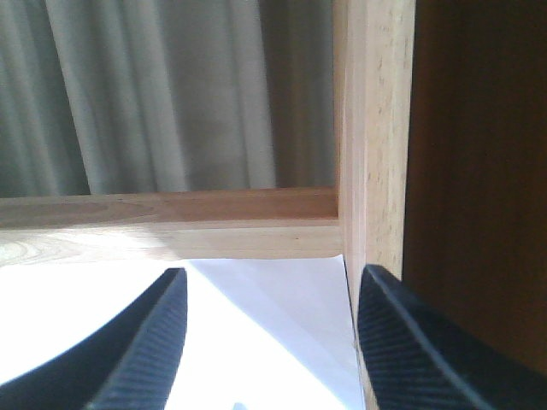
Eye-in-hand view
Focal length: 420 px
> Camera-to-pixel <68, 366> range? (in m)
roughly 0.069 metres
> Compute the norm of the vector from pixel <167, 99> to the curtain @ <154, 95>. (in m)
roughly 0.019 metres
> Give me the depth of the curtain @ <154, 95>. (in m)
roughly 0.593 metres
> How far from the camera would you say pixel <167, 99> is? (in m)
roughly 0.593 metres
